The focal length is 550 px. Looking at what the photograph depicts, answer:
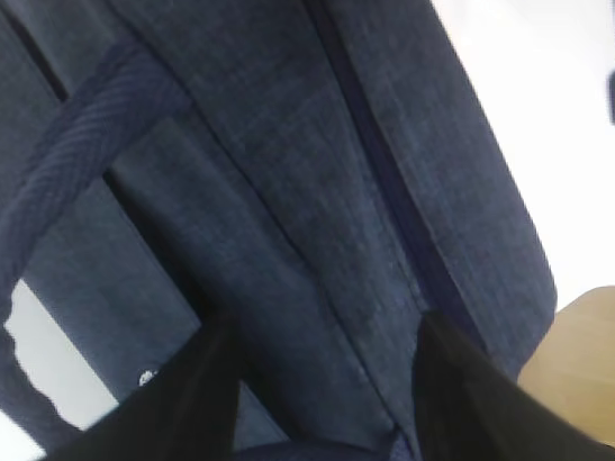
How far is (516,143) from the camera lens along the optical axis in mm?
398

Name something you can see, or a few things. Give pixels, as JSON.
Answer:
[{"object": "lunch bag", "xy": [294, 157]}]

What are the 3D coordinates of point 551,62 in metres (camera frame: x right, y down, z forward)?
(0.178, -0.123, 0.399)

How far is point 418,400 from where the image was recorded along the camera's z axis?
116 mm

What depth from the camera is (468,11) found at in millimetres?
376

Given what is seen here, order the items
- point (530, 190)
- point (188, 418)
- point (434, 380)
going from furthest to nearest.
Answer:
point (530, 190), point (434, 380), point (188, 418)

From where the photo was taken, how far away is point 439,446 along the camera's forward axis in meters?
0.102

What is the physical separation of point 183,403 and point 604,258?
16.83 inches

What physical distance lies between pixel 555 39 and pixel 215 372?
0.395m

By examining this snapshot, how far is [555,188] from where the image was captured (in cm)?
41.2

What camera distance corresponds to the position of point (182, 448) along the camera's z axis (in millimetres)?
78

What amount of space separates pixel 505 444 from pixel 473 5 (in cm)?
36.6

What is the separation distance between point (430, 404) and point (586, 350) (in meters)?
1.310

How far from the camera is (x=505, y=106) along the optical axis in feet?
1.285

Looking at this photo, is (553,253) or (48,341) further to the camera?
(553,253)

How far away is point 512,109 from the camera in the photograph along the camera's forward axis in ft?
1.291

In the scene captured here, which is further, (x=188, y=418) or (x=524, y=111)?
(x=524, y=111)

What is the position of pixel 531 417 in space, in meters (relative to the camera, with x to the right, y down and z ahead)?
(0.032, 0.026, 0.079)
